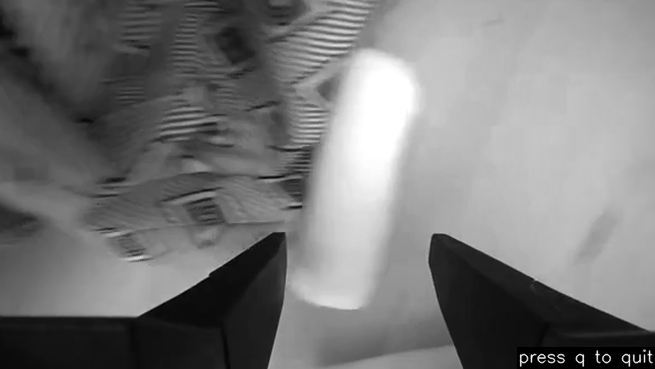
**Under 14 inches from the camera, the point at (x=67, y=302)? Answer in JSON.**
{"answer": true}

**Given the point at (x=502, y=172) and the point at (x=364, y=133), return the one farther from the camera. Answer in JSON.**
{"answer": "point at (x=502, y=172)"}

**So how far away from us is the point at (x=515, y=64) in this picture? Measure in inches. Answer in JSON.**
{"answer_in": 5.9}

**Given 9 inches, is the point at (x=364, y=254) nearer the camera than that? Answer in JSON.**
{"answer": true}

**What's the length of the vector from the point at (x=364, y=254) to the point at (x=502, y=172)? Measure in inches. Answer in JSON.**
{"answer_in": 2.7}

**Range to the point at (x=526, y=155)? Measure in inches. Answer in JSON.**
{"answer_in": 5.8}

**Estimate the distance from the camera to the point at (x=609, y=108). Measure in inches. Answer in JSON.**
{"answer_in": 5.8}

